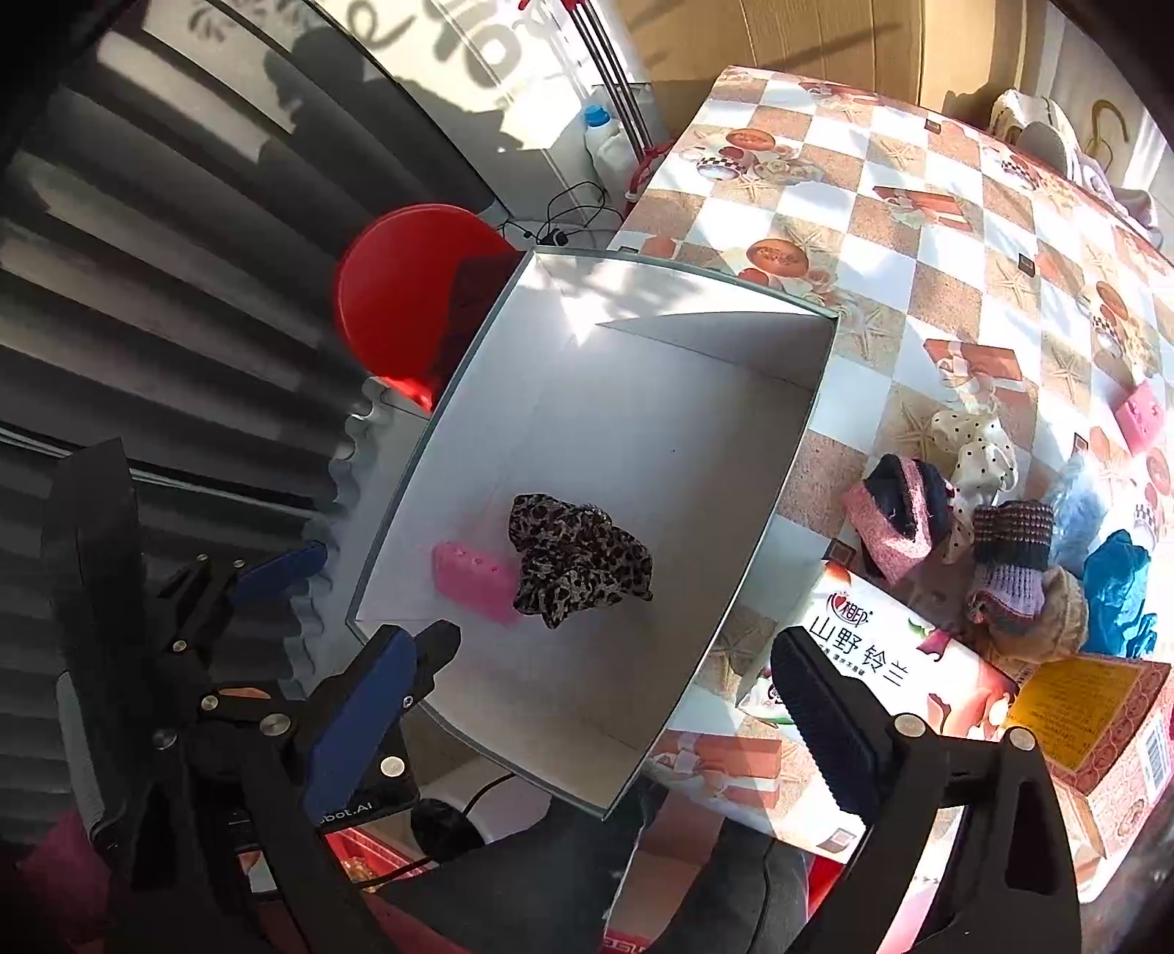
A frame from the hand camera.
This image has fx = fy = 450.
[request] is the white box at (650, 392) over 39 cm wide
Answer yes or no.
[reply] no
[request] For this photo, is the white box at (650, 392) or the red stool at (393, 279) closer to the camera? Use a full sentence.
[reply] Of the white box at (650, 392) and the red stool at (393, 279), the camera is closer to the white box.
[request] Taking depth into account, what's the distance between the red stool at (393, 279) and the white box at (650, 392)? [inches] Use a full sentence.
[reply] In the real scene, the red stool at (393, 279) and the white box at (650, 392) are separated by 21.0 in, point to point.
